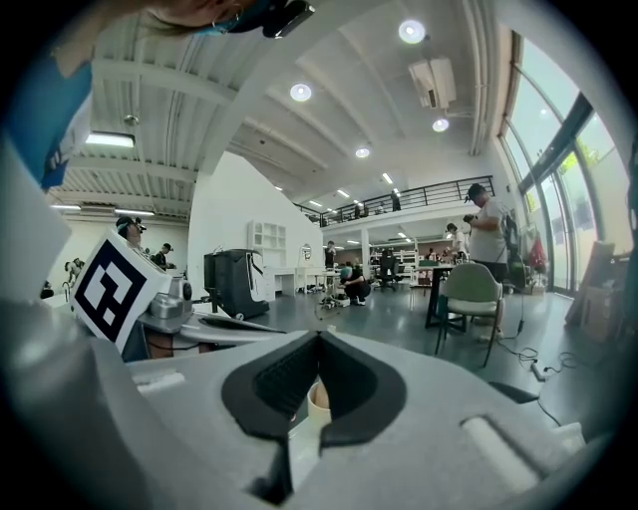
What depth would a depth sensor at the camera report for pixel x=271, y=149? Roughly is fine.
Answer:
5.7 m
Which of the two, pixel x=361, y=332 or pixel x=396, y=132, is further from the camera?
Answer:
pixel x=396, y=132
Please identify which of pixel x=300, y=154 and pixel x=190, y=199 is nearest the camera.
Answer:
pixel x=190, y=199
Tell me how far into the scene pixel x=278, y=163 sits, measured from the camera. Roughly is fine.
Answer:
6.6 m
